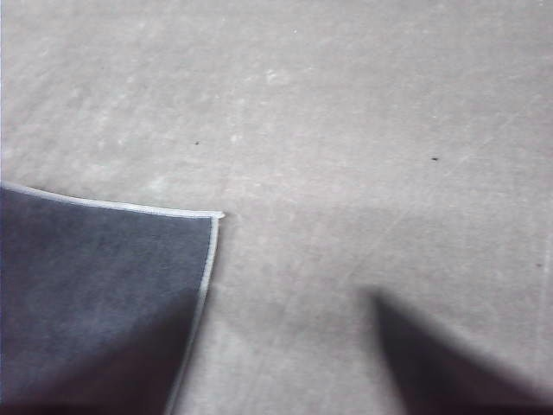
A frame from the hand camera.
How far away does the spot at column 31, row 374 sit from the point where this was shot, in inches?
approx. 11.6 inches
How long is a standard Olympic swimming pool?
50 metres
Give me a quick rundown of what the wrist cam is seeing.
A dark grey cloth with a pale edge lies at the lower left on a plain, light grey-brown surface. A few tiny dark specks are scattered on the surface. Two blurry dark shapes, probably the gripper's fingers, come in from the bottom.
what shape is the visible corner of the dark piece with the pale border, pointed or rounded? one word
Pointed
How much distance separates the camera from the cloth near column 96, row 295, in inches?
approx. 12.6 inches
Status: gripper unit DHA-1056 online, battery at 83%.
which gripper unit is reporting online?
The gripper unit online is DHA-1056.
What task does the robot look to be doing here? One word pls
Unclear
